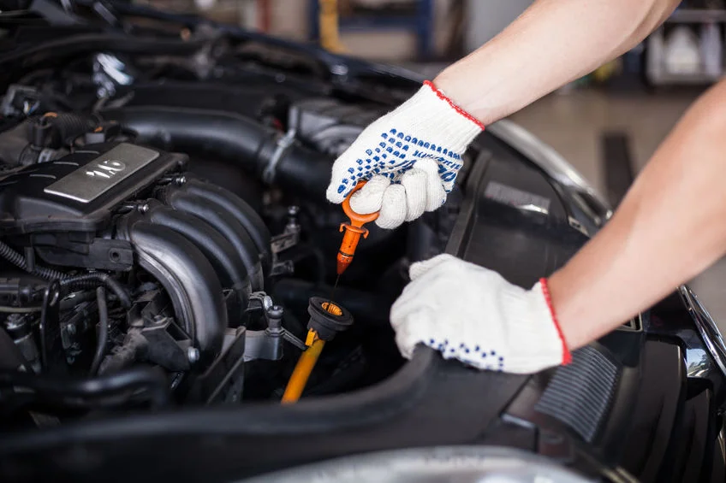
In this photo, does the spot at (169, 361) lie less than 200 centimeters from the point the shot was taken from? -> yes
